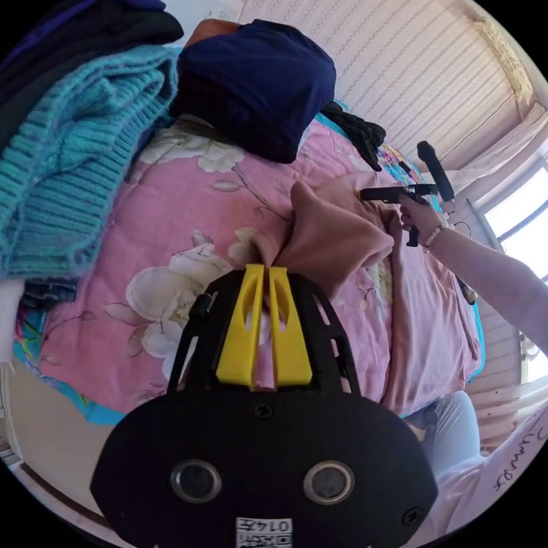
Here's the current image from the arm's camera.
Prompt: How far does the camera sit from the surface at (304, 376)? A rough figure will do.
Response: around 63 millimetres

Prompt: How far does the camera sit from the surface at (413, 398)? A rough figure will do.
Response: around 250 millimetres

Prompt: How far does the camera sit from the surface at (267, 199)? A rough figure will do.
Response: around 256 millimetres

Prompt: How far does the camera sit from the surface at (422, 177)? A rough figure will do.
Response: around 1532 millimetres

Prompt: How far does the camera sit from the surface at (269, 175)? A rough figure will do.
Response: around 287 millimetres

